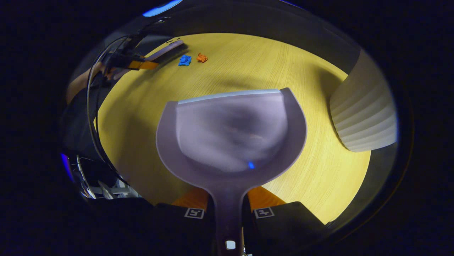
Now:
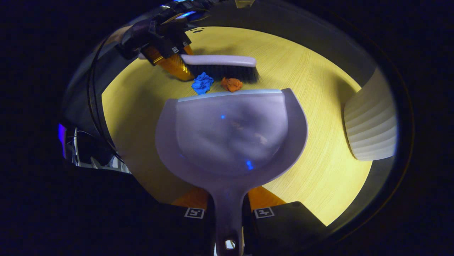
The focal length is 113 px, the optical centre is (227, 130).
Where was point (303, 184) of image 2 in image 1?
[297, 182]
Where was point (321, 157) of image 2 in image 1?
[312, 154]
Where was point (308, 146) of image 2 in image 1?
hidden
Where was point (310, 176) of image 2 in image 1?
[303, 174]
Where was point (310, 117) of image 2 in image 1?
hidden
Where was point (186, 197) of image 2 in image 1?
on the gripper
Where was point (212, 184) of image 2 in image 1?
on the gripper
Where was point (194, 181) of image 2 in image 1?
on the gripper
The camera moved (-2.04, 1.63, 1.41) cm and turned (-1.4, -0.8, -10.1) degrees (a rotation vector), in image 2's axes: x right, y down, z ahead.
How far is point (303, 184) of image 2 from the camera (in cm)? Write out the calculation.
In image 1: (297, 182)
Lens distortion: too large to triangulate
Depth ≈ 13.0 cm
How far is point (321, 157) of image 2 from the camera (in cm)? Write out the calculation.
In image 1: (312, 154)
Lens distortion: too large to triangulate
Depth ≈ 13.9 cm
